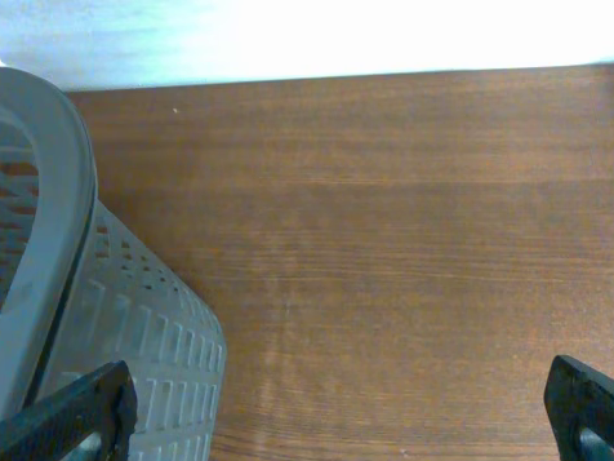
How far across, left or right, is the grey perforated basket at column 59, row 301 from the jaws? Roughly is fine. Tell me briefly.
From here, 10cm to the left.

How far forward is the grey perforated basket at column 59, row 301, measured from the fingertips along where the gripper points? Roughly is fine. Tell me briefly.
Estimated 5cm.

